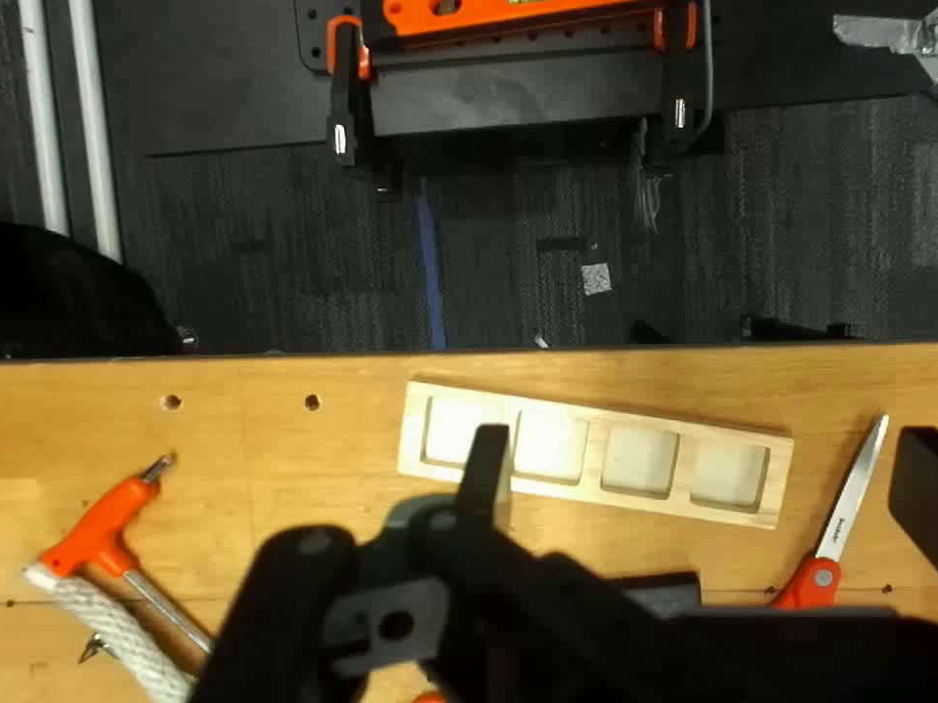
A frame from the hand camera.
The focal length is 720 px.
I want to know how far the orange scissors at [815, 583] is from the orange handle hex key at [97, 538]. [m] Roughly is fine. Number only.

0.41

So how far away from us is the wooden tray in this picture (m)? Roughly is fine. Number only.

0.41

